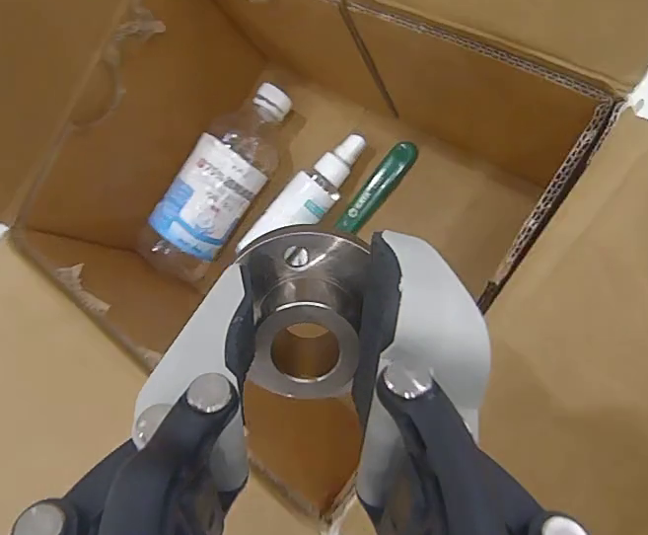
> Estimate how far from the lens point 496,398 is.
Around 0.191 m.
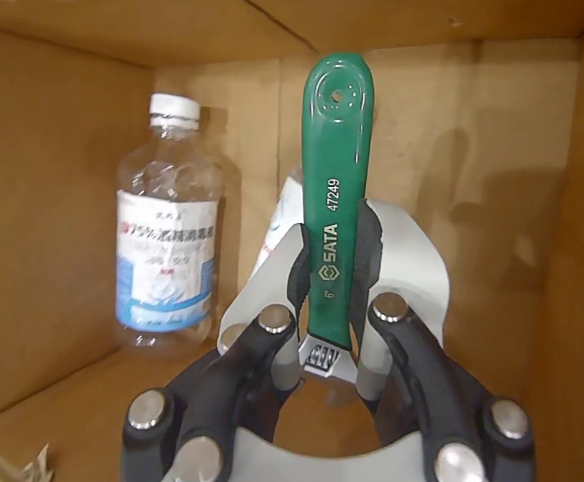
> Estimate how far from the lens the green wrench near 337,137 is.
Around 0.106 m.
